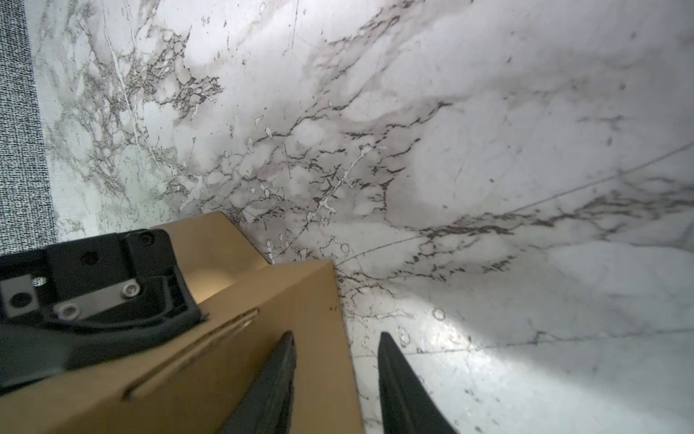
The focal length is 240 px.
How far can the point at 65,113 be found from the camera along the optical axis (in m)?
0.372

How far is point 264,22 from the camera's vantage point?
147 millimetres

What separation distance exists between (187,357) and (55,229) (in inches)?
26.76

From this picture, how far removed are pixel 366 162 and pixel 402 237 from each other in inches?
1.51

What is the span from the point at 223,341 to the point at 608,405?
132mm

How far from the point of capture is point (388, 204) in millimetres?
118

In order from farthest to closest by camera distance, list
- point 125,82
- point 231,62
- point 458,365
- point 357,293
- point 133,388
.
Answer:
point 125,82 → point 231,62 → point 357,293 → point 458,365 → point 133,388

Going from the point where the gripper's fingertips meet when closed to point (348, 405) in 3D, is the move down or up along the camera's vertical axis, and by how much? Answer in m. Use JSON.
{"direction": "down", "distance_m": 0.047}

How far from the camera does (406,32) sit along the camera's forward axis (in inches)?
4.16

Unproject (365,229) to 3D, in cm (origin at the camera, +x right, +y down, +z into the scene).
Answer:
(1.4, 0.9, 12.6)

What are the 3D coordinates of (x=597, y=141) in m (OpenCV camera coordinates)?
(0.084, -0.021, 0.079)

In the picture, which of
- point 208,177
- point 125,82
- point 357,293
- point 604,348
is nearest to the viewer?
point 604,348

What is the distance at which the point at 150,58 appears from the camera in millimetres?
221

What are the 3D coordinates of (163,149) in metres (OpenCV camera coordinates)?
(-0.162, -0.053, 0.226)

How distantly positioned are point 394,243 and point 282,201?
75mm

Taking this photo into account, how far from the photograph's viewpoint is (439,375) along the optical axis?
0.372ft

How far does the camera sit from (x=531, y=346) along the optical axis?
9.4cm

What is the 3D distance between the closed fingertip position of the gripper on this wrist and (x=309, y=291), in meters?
0.028

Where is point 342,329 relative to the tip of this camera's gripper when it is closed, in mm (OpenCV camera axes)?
(2, 12, 41)

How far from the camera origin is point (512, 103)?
3.51 inches

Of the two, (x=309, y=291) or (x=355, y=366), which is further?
(x=355, y=366)

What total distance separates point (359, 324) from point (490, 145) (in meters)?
0.102

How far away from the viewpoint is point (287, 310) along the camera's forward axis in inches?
3.92

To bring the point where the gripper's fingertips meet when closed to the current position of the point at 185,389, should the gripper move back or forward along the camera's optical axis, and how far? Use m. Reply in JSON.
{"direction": "back", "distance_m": 0.029}

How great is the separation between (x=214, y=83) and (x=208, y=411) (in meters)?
0.185

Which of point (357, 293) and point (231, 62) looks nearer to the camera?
point (357, 293)

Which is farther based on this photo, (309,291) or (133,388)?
(309,291)
